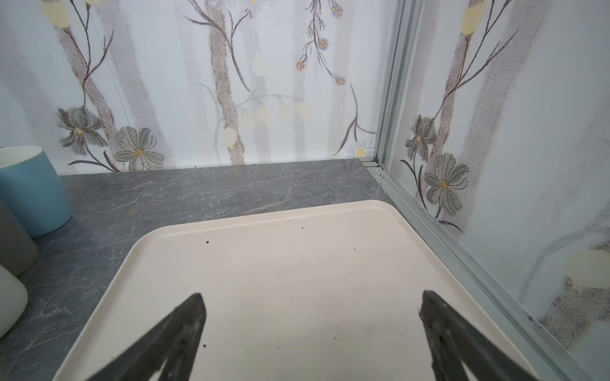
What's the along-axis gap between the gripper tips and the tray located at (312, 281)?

117 millimetres

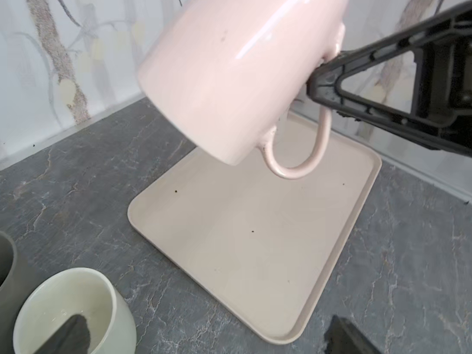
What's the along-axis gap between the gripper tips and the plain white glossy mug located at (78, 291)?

136 millimetres

